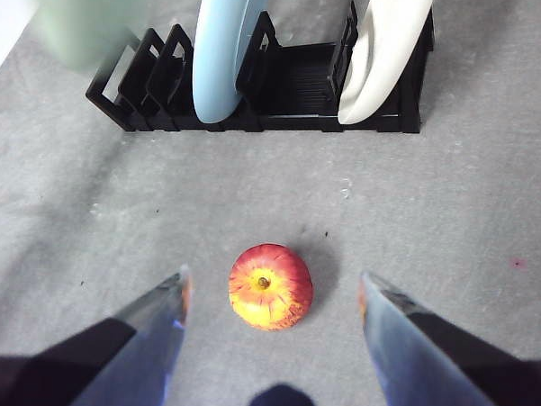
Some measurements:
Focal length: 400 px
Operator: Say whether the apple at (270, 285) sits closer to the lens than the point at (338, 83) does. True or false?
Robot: True
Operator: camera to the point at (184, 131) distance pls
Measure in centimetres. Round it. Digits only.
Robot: 53
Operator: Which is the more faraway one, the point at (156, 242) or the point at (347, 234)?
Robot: point at (156, 242)
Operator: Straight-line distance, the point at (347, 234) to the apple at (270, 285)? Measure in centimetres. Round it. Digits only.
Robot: 10
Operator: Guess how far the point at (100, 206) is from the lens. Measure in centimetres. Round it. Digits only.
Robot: 53
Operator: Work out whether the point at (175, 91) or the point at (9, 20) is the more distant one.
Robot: point at (9, 20)
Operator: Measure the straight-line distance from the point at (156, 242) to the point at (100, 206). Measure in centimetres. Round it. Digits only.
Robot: 12
